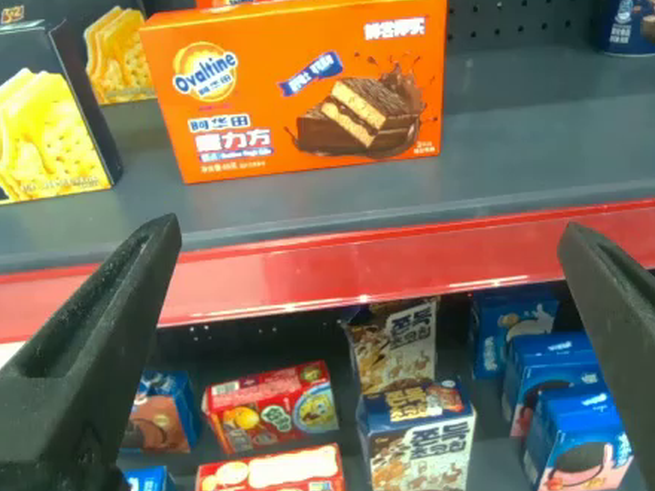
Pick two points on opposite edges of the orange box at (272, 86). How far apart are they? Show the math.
Physical size ≈ 16.9 cm
Edges: (159, 99), (442, 68)
Size in the image = sqrt((442 - 159)^2 + (99 - 68)^2) = 285 px
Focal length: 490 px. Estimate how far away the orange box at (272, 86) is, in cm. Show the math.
Depth = focal length * physical size / size in the image = 490 * 16.9 / 285 = 29.1 cm
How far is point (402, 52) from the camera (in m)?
0.285
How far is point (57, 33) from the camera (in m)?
0.283
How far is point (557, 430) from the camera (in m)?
0.473
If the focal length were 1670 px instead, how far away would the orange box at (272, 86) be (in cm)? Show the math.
Depth = focal length * physical size / size in the image = 1670 * 16.9 / 285 = 99.0 cm
